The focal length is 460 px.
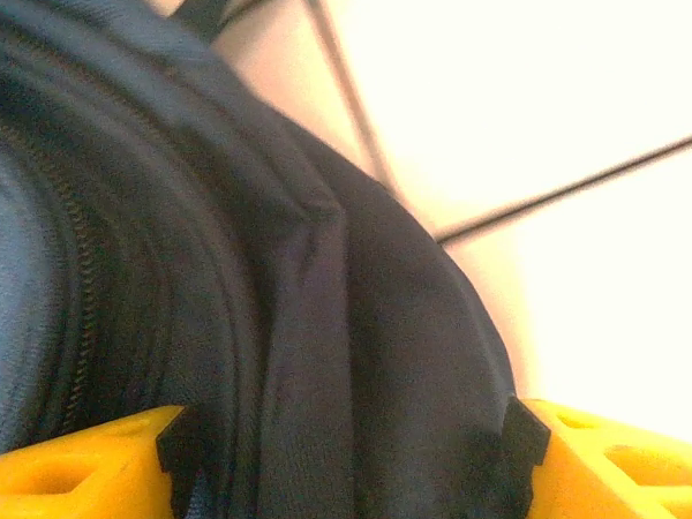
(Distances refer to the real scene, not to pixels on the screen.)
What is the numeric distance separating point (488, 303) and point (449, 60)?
0.073 metres

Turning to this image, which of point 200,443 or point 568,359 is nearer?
point 200,443

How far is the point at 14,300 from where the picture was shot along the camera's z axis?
85 mm

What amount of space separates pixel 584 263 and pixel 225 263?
9.6cm

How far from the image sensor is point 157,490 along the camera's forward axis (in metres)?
0.076

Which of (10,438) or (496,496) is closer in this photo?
(10,438)

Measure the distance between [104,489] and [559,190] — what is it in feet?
0.410

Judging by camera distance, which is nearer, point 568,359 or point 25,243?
point 25,243

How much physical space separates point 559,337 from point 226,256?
9.4 cm

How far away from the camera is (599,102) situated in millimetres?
124

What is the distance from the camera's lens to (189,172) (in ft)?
0.349

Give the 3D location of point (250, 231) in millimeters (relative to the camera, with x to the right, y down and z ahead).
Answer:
(-24, -7, 114)

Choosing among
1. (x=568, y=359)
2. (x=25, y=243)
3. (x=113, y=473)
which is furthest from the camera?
(x=568, y=359)

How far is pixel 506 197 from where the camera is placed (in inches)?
5.19

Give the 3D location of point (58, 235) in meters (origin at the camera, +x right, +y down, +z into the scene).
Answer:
(-0.057, -0.005, 0.089)

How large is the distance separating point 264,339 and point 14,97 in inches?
3.10

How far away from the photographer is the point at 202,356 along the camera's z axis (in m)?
0.101

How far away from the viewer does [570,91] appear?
0.126 meters

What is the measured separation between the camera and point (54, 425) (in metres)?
0.085

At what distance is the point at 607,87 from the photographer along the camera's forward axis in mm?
124

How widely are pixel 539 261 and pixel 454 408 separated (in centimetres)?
4.9

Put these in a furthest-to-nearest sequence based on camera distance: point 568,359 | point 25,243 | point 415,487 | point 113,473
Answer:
point 568,359 → point 415,487 → point 25,243 → point 113,473

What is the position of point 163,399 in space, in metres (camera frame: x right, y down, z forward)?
(-0.041, 0.031, 0.100)
